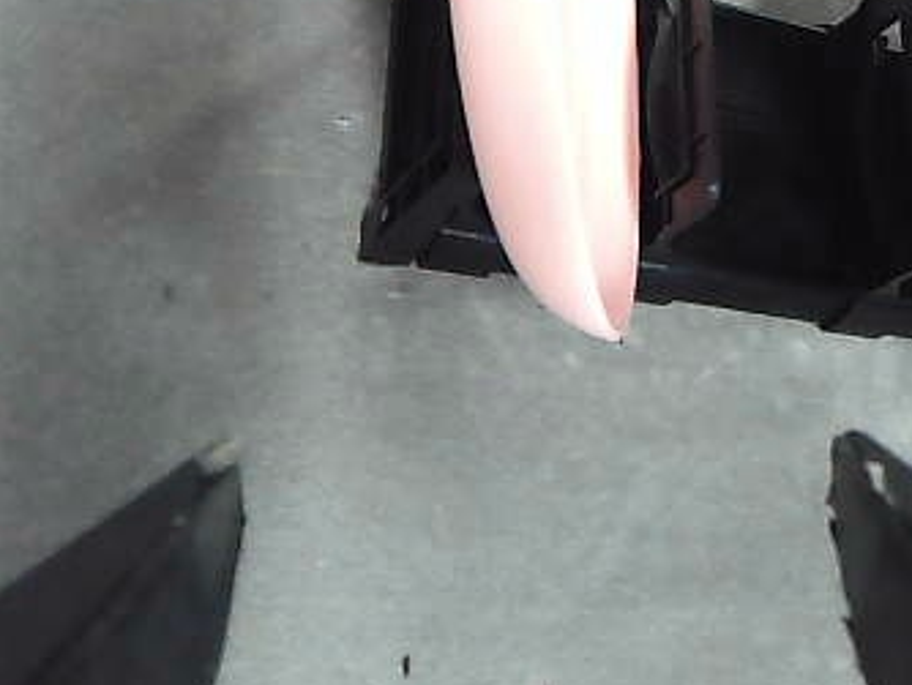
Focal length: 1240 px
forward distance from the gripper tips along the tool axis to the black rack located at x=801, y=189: 311 mm
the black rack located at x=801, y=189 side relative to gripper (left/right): Right
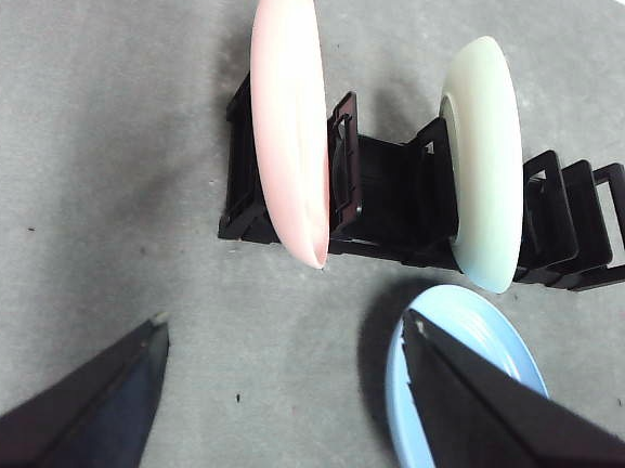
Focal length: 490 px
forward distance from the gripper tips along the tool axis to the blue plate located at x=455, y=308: 258 mm
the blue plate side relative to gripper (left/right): Right
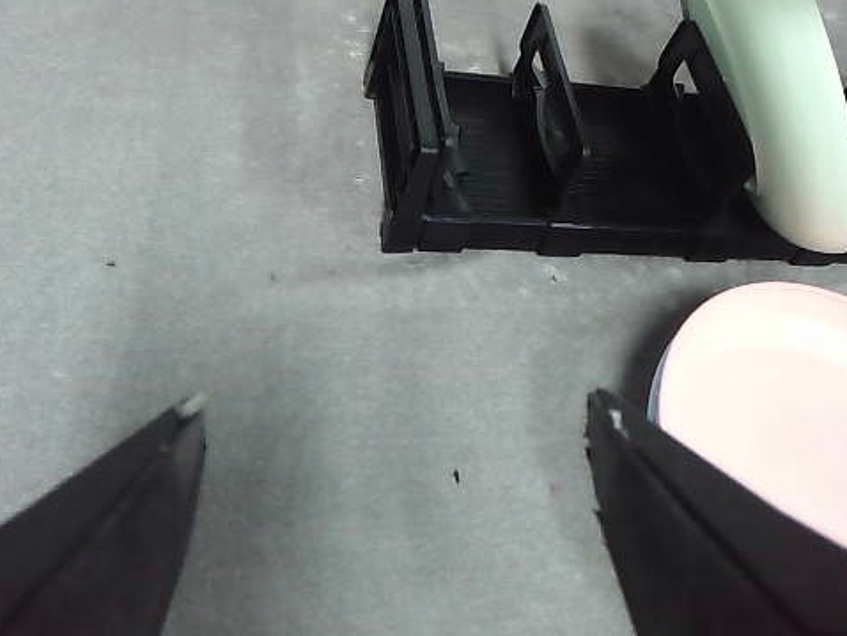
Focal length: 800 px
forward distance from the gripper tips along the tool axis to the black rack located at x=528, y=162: 329 mm
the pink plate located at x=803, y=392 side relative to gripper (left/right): Right
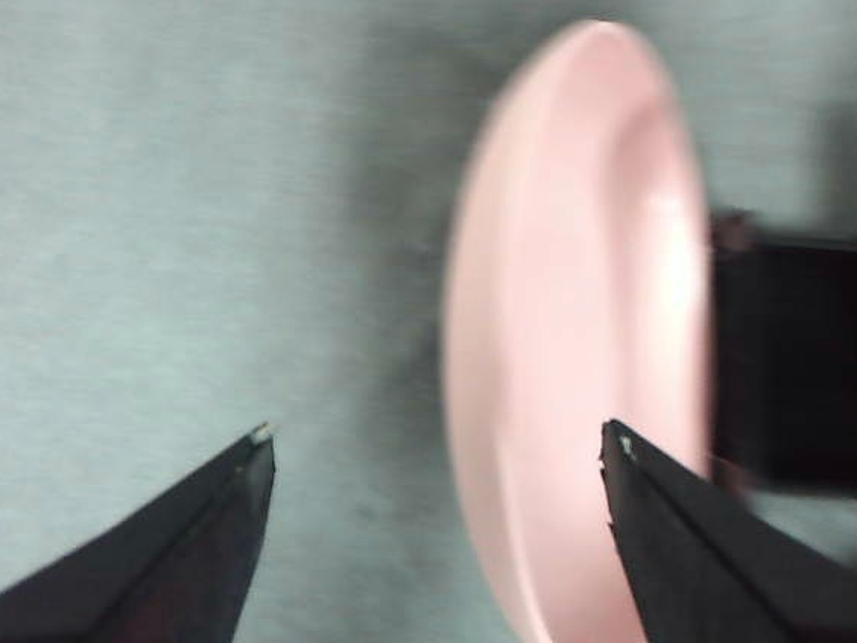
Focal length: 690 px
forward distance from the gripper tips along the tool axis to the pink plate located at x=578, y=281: 135 mm
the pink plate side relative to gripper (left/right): Right
